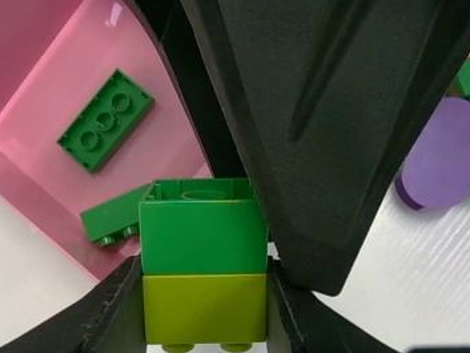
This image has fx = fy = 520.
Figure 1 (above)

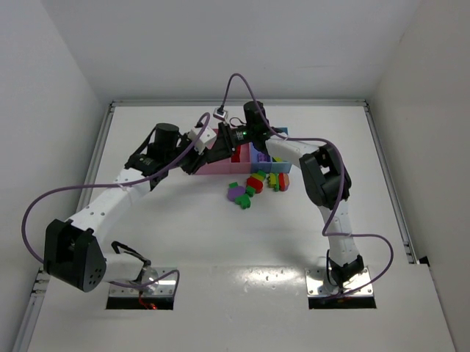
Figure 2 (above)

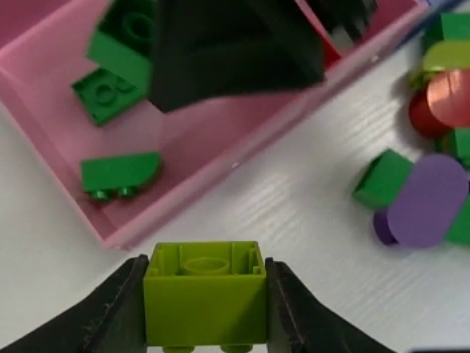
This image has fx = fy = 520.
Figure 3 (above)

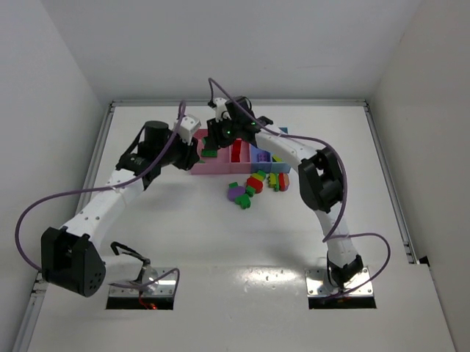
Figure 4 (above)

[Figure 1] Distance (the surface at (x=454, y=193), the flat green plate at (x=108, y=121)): 21.6 cm
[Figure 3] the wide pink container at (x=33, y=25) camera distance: 35.9 cm
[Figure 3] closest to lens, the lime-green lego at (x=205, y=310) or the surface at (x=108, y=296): the surface at (x=108, y=296)
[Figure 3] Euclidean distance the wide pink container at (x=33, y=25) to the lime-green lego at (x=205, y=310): 29.5 cm
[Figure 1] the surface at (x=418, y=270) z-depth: 31.0 cm
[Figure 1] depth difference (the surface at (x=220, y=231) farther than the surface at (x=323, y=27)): 2.2 cm
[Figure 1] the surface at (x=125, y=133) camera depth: 34.3 cm
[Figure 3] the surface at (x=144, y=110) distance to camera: 35.2 cm
